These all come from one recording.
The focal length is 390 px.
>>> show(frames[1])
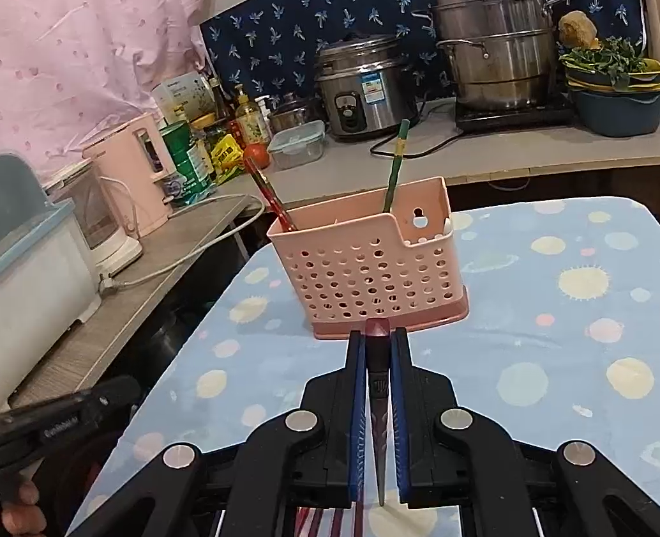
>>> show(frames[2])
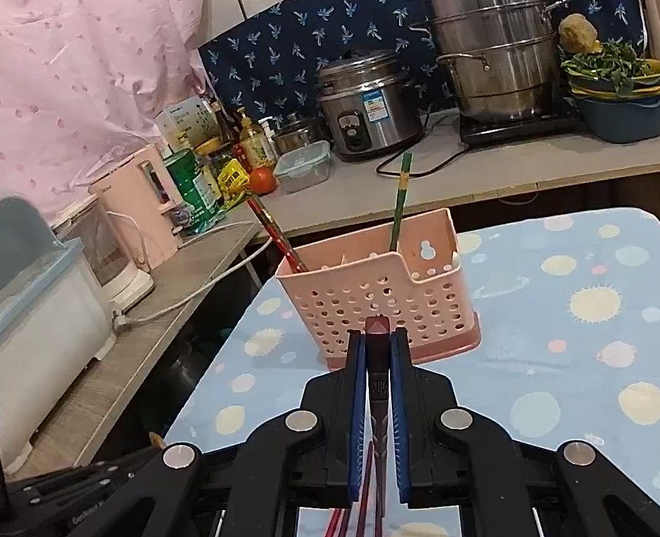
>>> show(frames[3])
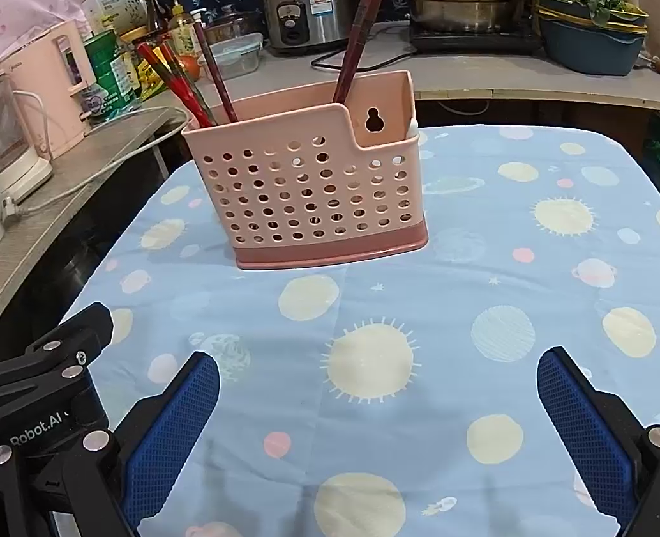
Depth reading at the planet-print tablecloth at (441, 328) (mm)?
About 279 mm
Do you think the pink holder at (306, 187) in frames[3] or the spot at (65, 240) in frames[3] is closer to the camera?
The pink holder at (306, 187) in frames[3]
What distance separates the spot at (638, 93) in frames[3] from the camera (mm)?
About 481 mm
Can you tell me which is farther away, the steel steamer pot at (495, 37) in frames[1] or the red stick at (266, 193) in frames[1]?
The steel steamer pot
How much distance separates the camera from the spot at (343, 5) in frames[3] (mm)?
About 753 mm
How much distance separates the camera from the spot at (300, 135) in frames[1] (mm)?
About 970 mm
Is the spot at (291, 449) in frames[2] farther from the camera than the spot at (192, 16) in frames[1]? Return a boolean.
False
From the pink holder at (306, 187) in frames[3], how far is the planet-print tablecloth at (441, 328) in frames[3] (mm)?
About 149 mm
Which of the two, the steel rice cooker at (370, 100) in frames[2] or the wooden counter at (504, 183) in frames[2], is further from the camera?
The steel rice cooker
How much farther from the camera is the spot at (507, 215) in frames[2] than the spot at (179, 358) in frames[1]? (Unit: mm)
168 mm
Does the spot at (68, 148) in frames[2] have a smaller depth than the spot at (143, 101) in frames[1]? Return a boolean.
True
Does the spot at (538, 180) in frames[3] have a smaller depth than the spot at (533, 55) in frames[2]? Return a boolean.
True
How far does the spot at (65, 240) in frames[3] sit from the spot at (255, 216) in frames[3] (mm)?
About 482 mm
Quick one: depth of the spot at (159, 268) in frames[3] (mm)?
About 407 mm
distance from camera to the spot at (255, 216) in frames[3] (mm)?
About 335 mm
